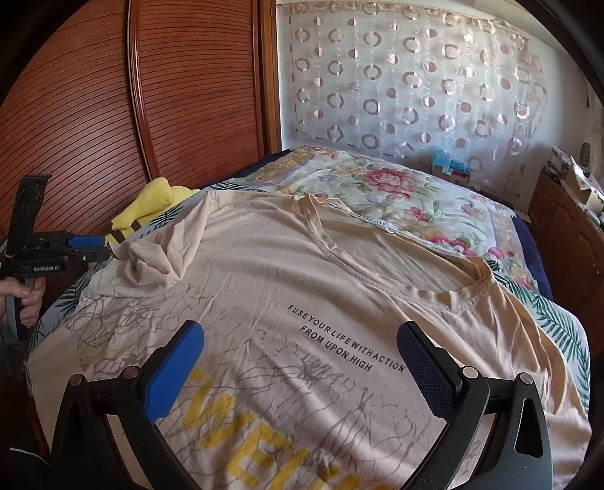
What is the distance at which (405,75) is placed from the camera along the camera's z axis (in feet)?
4.044

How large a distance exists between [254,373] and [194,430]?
0.065 meters

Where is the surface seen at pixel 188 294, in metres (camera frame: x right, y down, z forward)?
(-0.110, 0.037, 0.208)

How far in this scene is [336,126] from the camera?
5.902ft

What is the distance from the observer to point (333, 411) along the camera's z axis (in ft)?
0.426

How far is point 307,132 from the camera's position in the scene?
6.453 ft

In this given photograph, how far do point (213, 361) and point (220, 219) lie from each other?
194 millimetres

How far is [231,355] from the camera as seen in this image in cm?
16.3

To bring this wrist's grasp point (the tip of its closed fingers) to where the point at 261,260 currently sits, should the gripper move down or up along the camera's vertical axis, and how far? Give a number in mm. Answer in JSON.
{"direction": "up", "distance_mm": 33}

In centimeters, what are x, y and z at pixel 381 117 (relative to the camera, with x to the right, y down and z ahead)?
(65.2, -113.6, 155.9)

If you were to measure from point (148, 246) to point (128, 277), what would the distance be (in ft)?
0.154

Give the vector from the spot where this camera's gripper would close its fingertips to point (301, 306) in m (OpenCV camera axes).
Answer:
(0.000, 0.005, 0.066)

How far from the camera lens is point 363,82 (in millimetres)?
1431

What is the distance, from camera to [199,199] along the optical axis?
35.4 cm

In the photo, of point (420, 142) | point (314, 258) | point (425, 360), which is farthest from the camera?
point (420, 142)

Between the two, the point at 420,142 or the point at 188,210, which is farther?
the point at 420,142

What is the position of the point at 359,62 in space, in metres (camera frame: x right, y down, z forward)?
(0.467, -1.557, 1.325)

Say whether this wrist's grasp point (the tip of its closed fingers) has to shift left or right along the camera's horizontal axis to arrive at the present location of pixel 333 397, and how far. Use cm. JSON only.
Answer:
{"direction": "right", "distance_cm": 2.1}

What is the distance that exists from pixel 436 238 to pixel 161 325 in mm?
791

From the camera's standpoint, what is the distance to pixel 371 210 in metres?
0.815

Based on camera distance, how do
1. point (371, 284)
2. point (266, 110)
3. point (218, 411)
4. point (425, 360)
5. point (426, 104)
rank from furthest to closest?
point (426, 104) > point (266, 110) > point (371, 284) > point (218, 411) > point (425, 360)

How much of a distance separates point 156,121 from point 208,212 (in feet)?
2.310

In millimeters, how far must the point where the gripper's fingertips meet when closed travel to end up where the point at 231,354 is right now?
75

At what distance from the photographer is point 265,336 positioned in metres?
0.175

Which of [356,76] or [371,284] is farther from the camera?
[356,76]

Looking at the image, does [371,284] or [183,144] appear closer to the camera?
[371,284]

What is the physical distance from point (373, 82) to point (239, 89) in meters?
1.147
